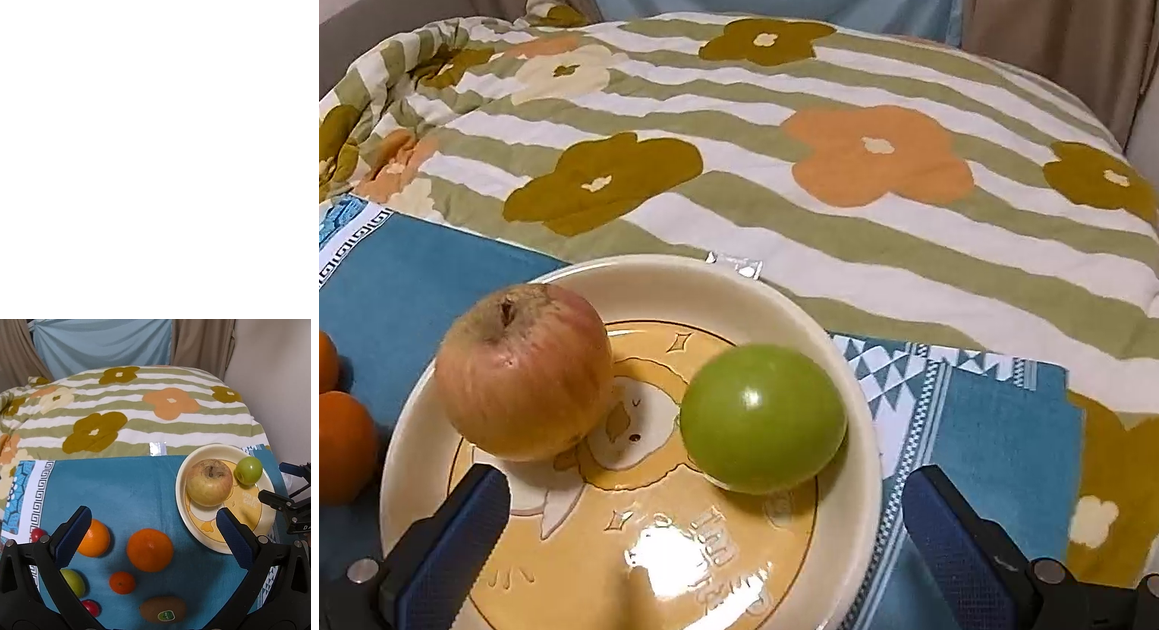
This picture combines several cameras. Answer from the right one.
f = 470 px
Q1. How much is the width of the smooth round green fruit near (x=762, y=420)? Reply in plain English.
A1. About 5.3 cm across.

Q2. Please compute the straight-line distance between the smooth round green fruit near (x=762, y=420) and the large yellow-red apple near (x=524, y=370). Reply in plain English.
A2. Around 7.9 cm, point to point.

